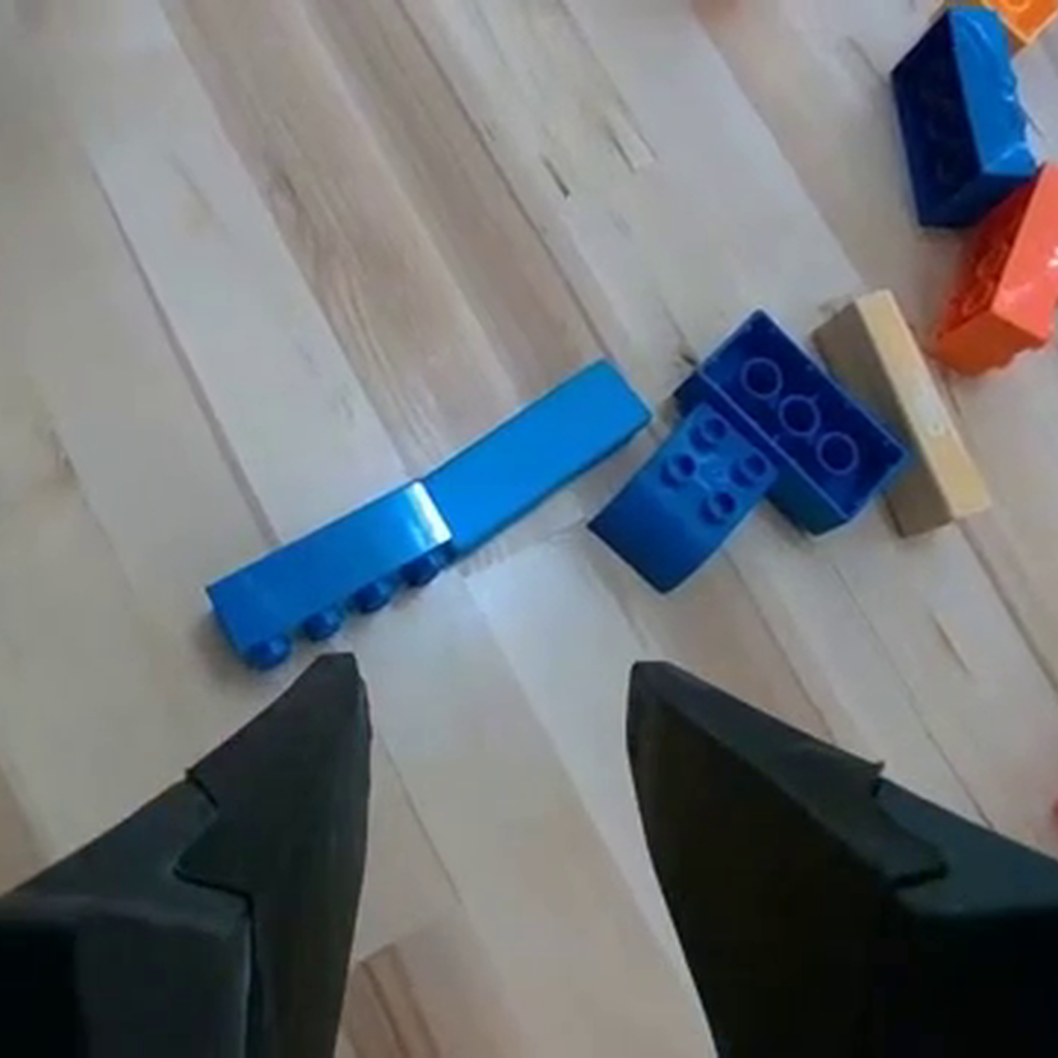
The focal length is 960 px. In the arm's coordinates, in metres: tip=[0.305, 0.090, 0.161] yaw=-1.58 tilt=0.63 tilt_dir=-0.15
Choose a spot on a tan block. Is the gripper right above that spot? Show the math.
Tan block: at (941, 495)
Going straight down, the gripper lands at: (391, 754)
Error right in the picture ~ 0.164 m
Error up in the picture ~ 0.077 m
Picture right, in the arm's axes = (cos(yaw), sin(yaw)) = (cos(-1.58), sin(-1.58)) = (-0.009, -1.000)
Picture up, in the arm's axes = (-sin(yaw), cos(yaw)) = (1.000, -0.009)
Move = error right * picture right + error up * picture up = 0.164 * (-0.009, -1.000) + 0.077 * (1.000, -0.009) = (0.076, -0.165) m
Target = tip + move = (0.305, 0.090) + (0.076, -0.165) = (0.381, -0.075) m
Length of the move = sqrt(0.076**2 + (-0.165)**2) = 0.182 m
Lined up (within 0.02 m)? 0.182 >= 0.02, so no
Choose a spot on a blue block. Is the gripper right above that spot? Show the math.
Blue block: at (668, 524)
Going straight down, the gripper lands at: (391, 754)
Error right in the picture ~ 0.079 m
Error up in the picture ~ 0.065 m
Picture right, in the arm's axes = (cos(yaw), sin(yaw)) = (cos(-1.58), sin(-1.58)) = (-0.009, -1.000)
Picture up, in the arm's axes = (-sin(yaw), cos(yaw)) = (1.000, -0.009)
Move = error right * picture right + error up * picture up = 0.079 * (-0.009, -1.000) + 0.065 * (1.000, -0.009) = (0.064, -0.080) m
Target = tip + move = (0.305, 0.090) + (0.064, -0.080) = (0.369, 0.010) m
Length of the move = sqrt(0.064**2 + (-0.080)**2) = 0.102 m
Lined up (within 0.02 m)? 0.102 >= 0.02, so no
